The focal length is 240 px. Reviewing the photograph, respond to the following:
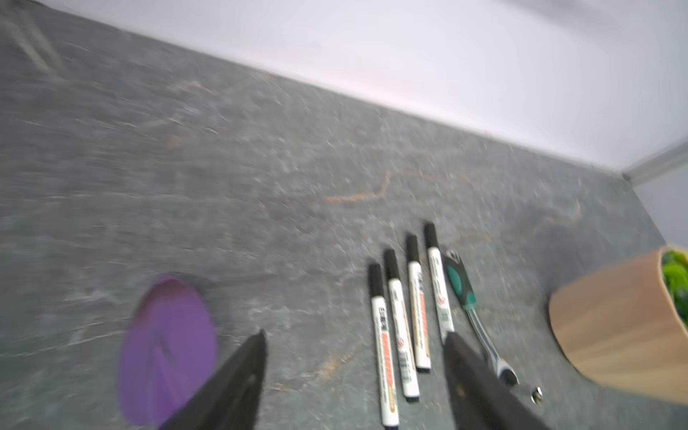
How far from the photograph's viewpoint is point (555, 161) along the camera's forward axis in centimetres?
50.7

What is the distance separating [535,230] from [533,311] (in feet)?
0.430

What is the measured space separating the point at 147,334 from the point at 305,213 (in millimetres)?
167

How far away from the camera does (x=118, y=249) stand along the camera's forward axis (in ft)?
0.709

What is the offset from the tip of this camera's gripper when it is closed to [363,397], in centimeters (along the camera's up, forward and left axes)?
(-10.7, 12.3, -1.5)

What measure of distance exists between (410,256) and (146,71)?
401mm

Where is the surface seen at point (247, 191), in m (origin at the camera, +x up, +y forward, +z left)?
(0.021, 0.276, 0.114)

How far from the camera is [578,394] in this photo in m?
0.280

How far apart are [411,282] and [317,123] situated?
0.797ft

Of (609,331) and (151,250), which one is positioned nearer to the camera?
(151,250)

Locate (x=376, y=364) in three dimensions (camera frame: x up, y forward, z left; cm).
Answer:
(-13.9, 23.4, -2.8)

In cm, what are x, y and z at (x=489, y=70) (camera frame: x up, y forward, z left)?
(21.8, 39.8, -23.3)

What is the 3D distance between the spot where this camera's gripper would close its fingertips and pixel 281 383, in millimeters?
152

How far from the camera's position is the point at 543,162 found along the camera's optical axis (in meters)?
0.490

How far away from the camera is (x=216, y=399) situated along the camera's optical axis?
68 mm

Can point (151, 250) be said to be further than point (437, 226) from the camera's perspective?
No

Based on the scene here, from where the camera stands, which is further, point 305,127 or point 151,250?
point 305,127

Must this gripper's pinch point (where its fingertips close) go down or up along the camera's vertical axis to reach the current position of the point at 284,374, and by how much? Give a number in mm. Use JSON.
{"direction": "down", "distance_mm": 82}

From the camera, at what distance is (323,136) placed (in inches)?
13.70

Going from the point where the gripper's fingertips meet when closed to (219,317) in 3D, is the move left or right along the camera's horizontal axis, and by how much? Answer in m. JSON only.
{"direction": "left", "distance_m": 0.114}

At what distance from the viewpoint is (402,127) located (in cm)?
40.9

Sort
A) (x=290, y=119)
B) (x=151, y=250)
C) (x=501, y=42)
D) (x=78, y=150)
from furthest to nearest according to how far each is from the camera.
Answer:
(x=501, y=42) > (x=290, y=119) > (x=78, y=150) > (x=151, y=250)

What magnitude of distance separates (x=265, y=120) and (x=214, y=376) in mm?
312

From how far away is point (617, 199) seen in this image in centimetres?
51.0

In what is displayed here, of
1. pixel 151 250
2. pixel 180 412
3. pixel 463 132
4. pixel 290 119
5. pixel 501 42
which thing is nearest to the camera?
pixel 180 412

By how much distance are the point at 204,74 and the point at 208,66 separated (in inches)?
0.72

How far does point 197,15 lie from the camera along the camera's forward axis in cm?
34.4
